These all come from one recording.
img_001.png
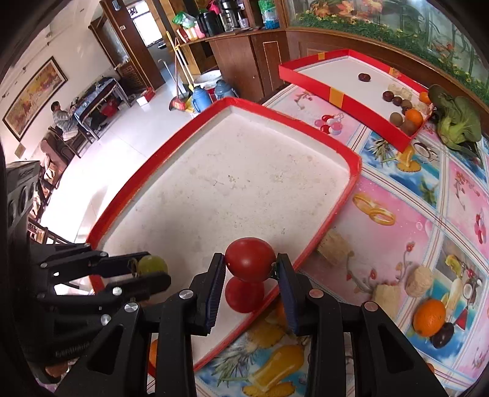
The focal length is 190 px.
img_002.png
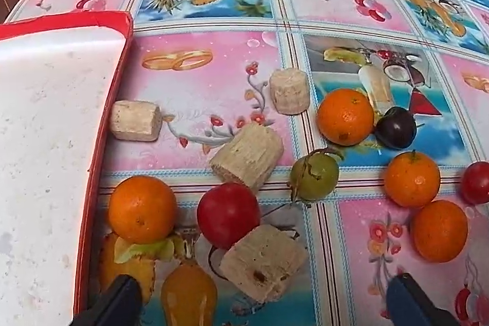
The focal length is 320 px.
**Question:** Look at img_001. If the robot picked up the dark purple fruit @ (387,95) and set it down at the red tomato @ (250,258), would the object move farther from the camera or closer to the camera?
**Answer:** closer

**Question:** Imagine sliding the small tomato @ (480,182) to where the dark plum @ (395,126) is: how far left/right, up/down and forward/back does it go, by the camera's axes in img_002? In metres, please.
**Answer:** 0.060 to the left, 0.035 up, 0.013 forward

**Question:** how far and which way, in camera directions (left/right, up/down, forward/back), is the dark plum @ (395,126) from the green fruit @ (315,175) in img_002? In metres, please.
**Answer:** 0.058 to the right, 0.033 up, 0.025 forward

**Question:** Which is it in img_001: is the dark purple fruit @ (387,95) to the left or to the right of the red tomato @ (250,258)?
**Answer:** right

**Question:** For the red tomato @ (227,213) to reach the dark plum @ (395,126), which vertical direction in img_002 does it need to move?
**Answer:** up

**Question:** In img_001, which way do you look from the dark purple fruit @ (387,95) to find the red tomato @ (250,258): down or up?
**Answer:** down

